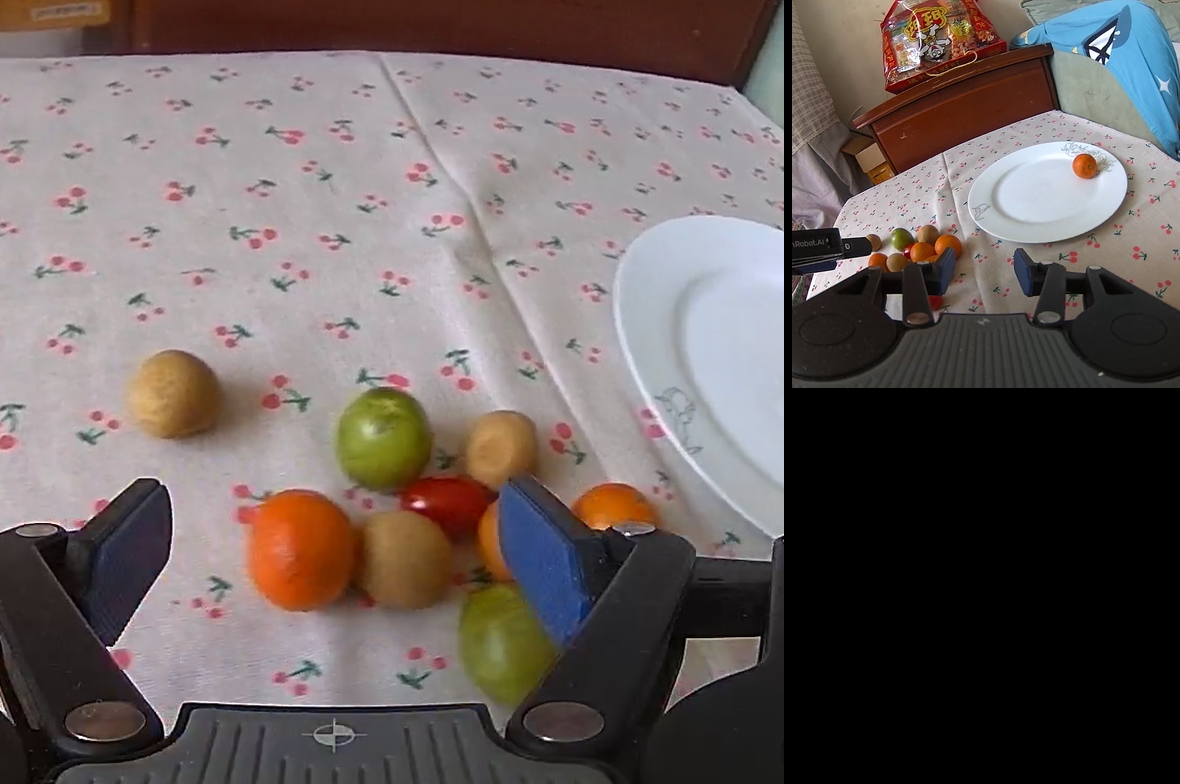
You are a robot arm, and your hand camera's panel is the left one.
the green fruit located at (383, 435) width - 2.8 cm
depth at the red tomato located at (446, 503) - 21.7 cm
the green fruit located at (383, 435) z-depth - 22.0 cm
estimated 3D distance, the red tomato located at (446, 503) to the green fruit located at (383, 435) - 2.7 cm
